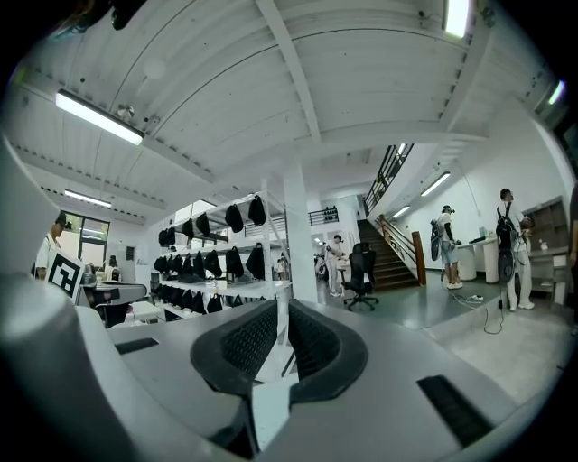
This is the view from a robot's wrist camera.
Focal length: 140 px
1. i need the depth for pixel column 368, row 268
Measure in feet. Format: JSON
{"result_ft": 6.6}
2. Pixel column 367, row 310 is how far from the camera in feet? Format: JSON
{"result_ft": 6.1}
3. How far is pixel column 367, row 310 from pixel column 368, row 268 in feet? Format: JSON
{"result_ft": 2.3}
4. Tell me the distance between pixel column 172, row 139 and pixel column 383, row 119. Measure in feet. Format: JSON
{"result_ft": 9.2}
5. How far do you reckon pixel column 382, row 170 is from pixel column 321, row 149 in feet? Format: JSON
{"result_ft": 13.0}
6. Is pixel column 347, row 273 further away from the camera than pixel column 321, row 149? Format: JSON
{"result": true}
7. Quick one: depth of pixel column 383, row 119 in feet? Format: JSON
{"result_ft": 4.2}
